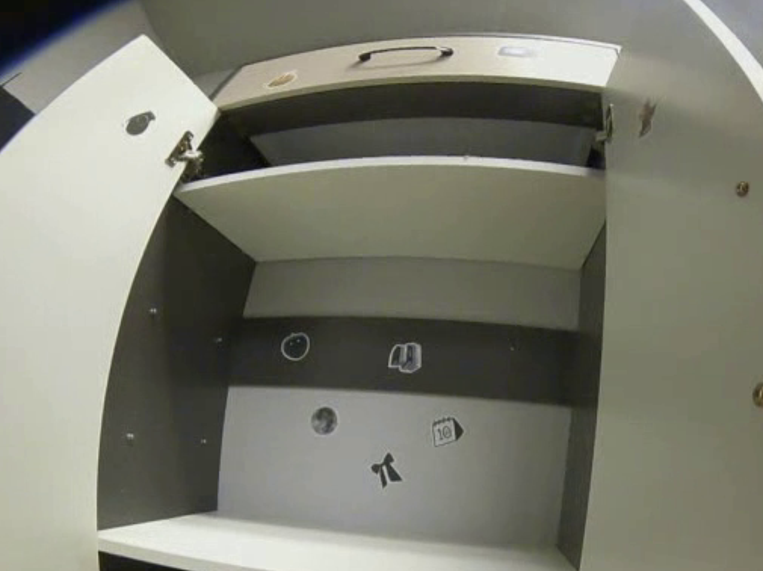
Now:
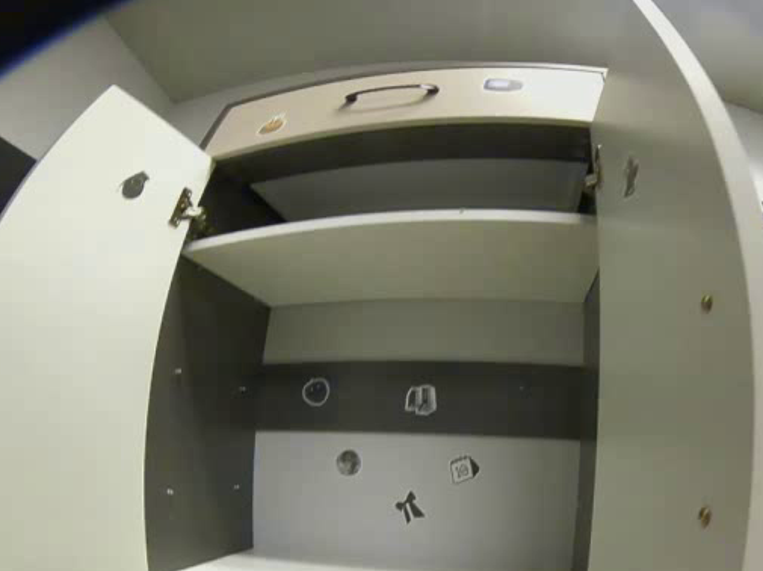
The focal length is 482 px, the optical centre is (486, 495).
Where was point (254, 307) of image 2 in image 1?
[239, 260]
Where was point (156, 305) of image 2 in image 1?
[141, 237]
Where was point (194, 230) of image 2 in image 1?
[189, 172]
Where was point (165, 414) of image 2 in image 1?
[136, 353]
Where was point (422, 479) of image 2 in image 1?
[401, 440]
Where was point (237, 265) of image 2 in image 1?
[229, 210]
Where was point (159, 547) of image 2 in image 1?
[113, 494]
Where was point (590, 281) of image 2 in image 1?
[593, 240]
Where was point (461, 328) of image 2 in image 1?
[452, 287]
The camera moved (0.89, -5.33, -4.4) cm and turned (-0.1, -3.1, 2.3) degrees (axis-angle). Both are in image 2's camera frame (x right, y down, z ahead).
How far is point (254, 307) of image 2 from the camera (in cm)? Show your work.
In image 1: (239, 260)
Lens distortion: too large to triangulate
Estimated depth: about 62.0 cm
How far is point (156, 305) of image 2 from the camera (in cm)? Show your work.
In image 1: (141, 237)
Lens distortion: too large to triangulate
Estimated depth: about 39.9 cm
